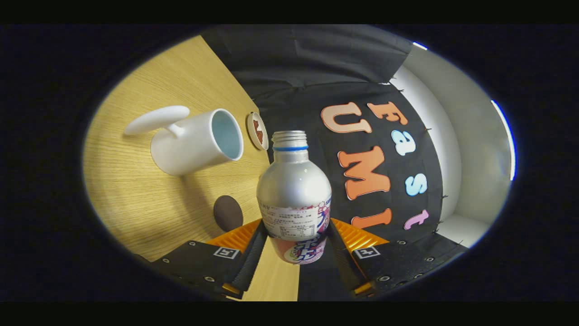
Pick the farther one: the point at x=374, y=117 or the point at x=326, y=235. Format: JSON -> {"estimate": "point at x=374, y=117"}
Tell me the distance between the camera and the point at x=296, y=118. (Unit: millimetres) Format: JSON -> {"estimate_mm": 906}
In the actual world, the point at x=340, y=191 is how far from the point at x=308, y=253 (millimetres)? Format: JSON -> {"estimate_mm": 787}
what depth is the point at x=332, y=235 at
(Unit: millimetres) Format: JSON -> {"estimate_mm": 114}
